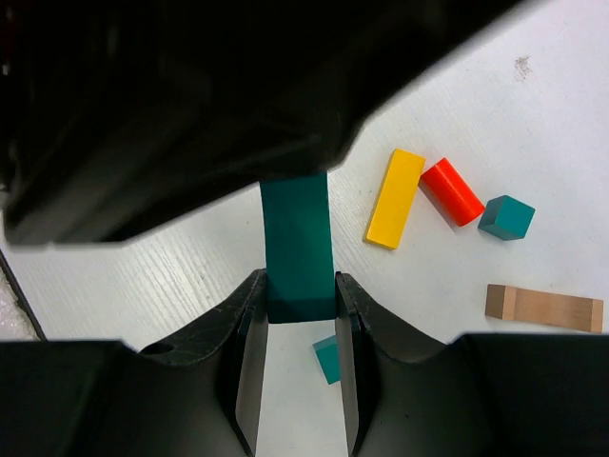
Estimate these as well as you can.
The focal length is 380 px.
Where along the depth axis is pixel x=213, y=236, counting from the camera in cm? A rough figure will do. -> 29
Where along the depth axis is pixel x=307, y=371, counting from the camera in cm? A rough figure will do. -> 28
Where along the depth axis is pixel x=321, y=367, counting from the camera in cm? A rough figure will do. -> 28
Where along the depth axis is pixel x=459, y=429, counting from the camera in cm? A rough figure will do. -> 4
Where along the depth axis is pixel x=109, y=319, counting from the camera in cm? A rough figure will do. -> 28
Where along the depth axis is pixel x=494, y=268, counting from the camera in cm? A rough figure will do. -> 29
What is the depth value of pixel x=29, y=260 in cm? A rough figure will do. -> 28
